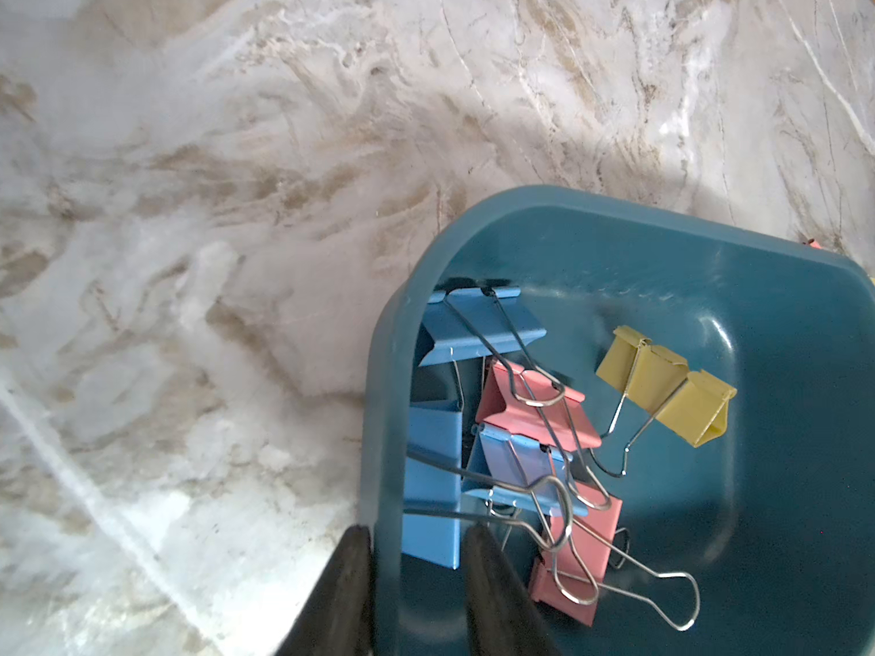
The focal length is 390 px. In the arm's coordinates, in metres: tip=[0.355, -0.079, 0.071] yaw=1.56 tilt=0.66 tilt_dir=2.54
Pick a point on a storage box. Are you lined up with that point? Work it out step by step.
Storage box: at (771, 277)
Where the gripper would land, going straight down: (359, 469)
Error right in the image ~ 0.172 m
Error up in the image ~ 0.073 m
Image right, in the arm's axes = (cos(yaw), sin(yaw)) = (cos(1.56), sin(1.56)) = (0.011, 1.000)
Image up, in the arm's axes = (-sin(yaw), cos(yaw)) = (-1.000, 0.011)
Move = error right * image right + error up * image up = 0.172 * (0.011, 1.000) + 0.073 * (-1.000, 0.011) = (-0.071, 0.173) m
New position = tip + move = (0.355, -0.079) + (-0.071, 0.173) = (0.284, 0.094) m
Length of the move = sqrt((-0.071)**2 + 0.173**2) = 0.187 m
Lined up (within 0.02 m)? 0.187 >= 0.02, so no
